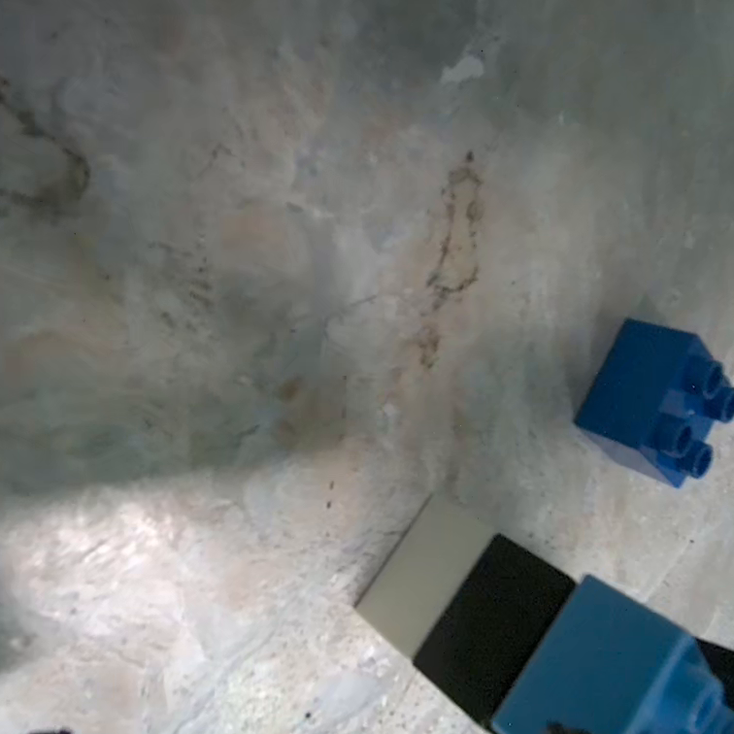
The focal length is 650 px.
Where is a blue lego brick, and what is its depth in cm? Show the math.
Position in the image: (660, 393)
Opposite edges: (600, 370), (711, 427)
Span in pixels = √((711 − 600)² + (427 − 370)²) = 125 px
Actual span ≈ 3.4 cm
Depth = focal length × actual span / span in pixels = 650 × 3.4 / 125 = 17.7 cm
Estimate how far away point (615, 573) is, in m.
0.214
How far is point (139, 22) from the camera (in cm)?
9.3
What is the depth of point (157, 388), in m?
0.109
